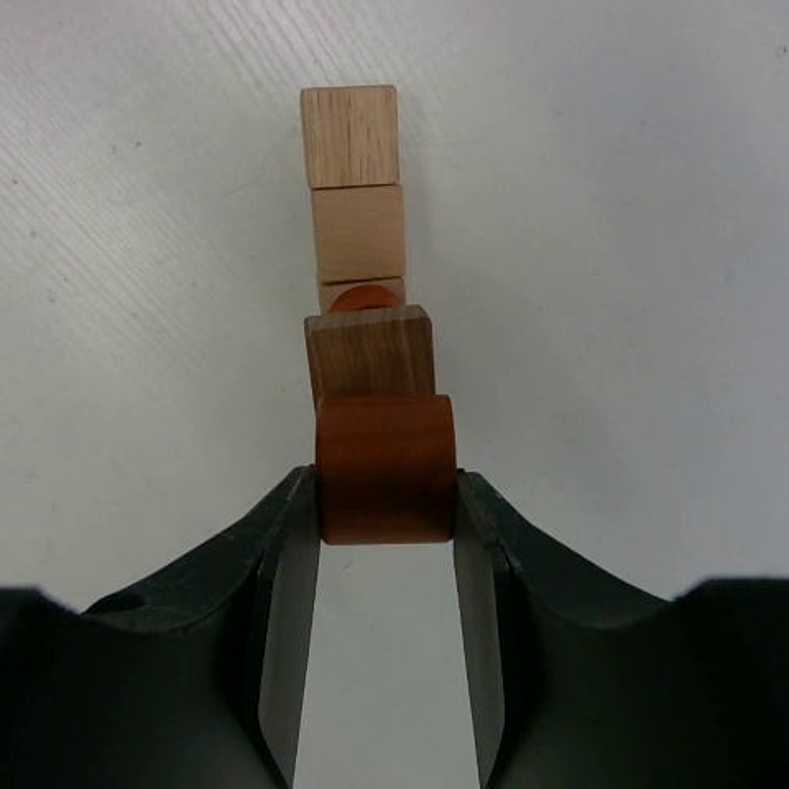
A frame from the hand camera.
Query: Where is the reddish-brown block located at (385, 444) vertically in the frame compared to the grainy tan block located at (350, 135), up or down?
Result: down
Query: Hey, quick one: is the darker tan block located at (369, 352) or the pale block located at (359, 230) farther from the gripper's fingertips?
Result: pale block
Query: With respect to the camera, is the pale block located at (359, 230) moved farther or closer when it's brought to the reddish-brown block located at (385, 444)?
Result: closer
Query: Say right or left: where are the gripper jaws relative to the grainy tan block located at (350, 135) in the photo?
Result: right
